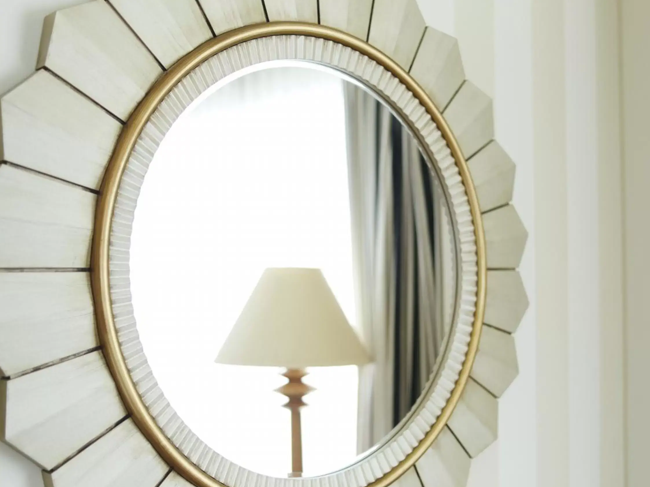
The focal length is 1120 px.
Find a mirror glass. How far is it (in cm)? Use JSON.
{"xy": [293, 271], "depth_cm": 134.6}
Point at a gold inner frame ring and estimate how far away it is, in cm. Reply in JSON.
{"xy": [105, 275], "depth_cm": 120.0}
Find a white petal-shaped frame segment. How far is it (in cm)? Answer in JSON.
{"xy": [54, 130], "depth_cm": 117.3}
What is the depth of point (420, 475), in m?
1.501
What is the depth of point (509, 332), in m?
1.641
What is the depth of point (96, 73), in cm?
120.4
